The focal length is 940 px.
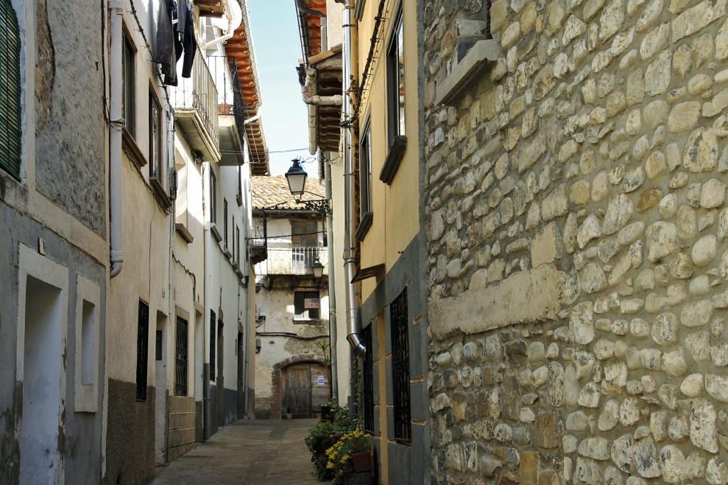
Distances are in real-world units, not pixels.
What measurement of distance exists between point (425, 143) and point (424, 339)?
1419 millimetres

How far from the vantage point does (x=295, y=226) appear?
3509 cm

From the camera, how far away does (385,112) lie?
9.12 metres

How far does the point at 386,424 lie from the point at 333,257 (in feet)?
31.3

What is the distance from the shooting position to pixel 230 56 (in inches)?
827

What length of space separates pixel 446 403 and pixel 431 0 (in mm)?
2840

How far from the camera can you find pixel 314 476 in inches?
464

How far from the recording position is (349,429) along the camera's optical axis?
40.5 feet

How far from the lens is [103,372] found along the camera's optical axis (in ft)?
27.4

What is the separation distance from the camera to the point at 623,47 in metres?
3.74

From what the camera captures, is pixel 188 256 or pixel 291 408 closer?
pixel 188 256

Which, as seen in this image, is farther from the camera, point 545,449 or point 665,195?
point 545,449

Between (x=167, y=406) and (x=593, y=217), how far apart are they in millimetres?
9540

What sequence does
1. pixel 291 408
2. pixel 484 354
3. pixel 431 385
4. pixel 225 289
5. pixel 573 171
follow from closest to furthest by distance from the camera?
1. pixel 573 171
2. pixel 484 354
3. pixel 431 385
4. pixel 225 289
5. pixel 291 408

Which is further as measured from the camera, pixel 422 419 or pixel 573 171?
pixel 422 419

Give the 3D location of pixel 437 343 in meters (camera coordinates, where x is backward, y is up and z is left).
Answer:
(-6.53, -0.69, -0.51)

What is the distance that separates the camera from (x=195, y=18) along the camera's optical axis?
16032 mm

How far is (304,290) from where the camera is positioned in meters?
35.4

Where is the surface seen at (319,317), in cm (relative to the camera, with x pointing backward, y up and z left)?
(-3541, -280, 166)

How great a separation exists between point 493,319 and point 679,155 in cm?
228

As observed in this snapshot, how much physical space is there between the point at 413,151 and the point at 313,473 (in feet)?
19.8

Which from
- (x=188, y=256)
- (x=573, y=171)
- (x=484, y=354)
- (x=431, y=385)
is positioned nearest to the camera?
(x=573, y=171)

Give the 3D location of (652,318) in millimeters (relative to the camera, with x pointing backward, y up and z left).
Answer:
(-3466, -277, -1058)
